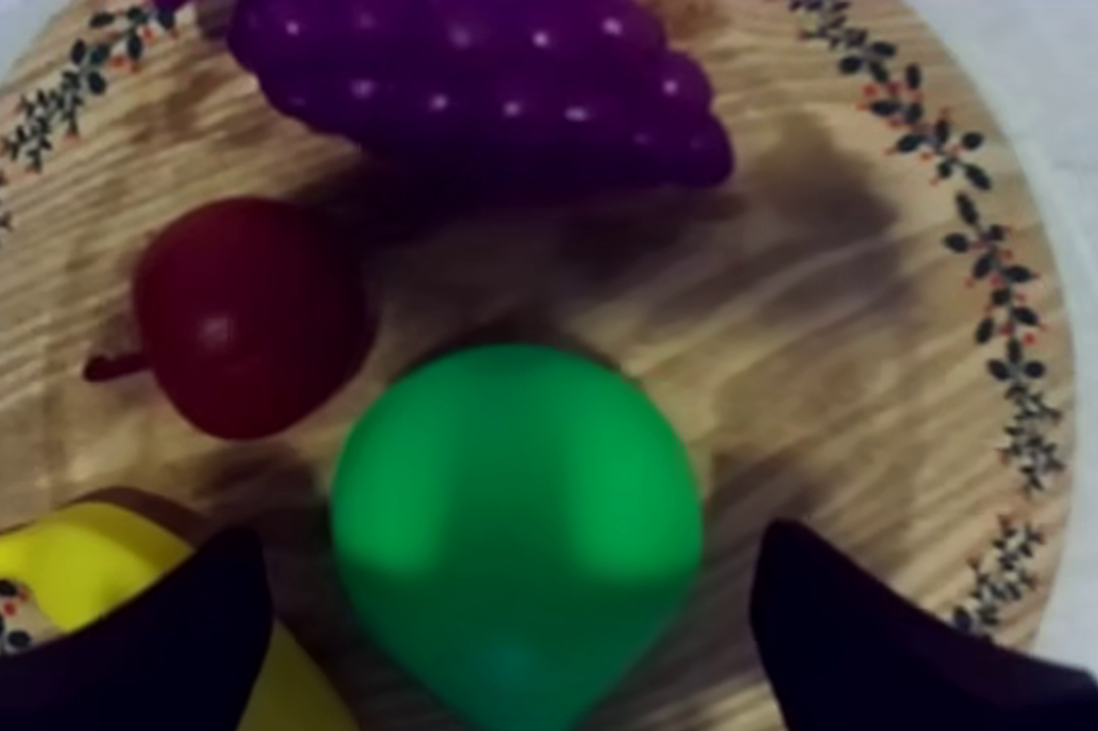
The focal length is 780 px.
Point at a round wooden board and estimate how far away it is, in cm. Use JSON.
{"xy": [846, 301], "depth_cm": 17.5}
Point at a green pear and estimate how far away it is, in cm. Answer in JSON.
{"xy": [517, 533], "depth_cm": 12.1}
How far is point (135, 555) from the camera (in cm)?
13.9
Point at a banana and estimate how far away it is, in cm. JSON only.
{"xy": [67, 573], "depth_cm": 13.9}
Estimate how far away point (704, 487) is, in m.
0.173
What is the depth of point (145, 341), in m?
0.131
